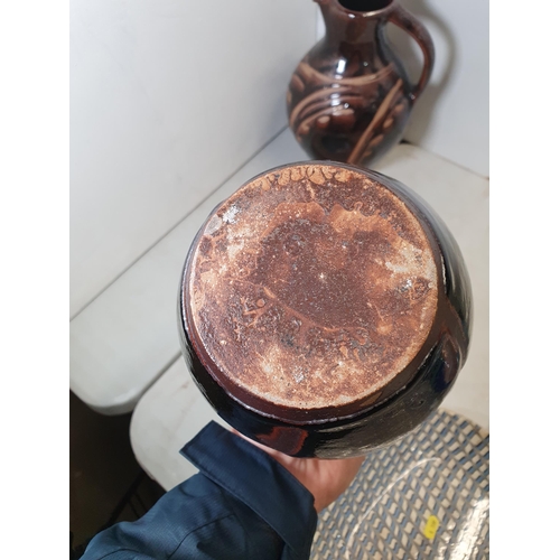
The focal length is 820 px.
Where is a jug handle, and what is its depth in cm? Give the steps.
Position in the image: (420, 39)
Opposite edges: (397, 3), (425, 86)
Apparent span = sqrt((425 - 397)^2 + (86 - 3)^2) = 88 px
True span: about 8.5 cm
Distance from the camera = focal length * true span / apparent span = 820 * 8.5 / 88 = 79.2 cm
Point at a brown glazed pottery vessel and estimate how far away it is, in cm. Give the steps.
Position in the image: (324, 309)
Opposite edges: (268, 173), (380, 444)
Apparent span = sqrt((380 - 268)^2 + (444 - 173)^2) = 293 px
True span: about 19.9 cm
Distance from the camera = focal length * true span / apparent span = 820 * 19.9 / 293 = 55.7 cm
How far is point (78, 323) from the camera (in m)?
0.90
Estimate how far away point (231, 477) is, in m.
0.69
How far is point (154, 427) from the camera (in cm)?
85.2
